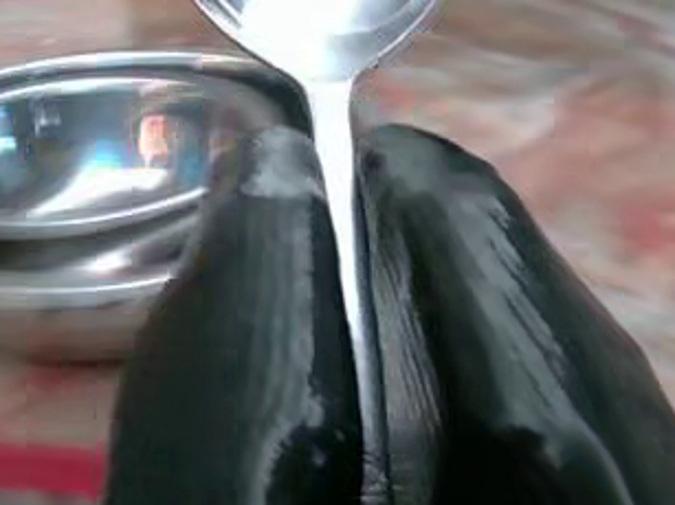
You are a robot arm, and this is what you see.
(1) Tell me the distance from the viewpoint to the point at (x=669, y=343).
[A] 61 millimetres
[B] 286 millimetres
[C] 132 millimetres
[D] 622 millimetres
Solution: [B]
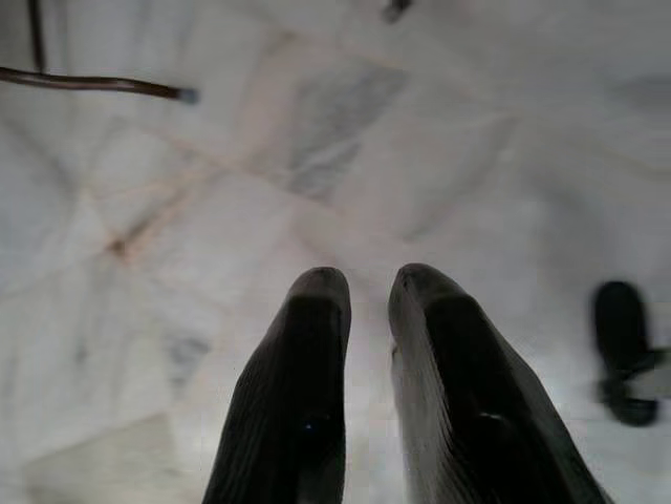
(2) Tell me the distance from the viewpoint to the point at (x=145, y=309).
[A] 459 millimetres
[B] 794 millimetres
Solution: [B]
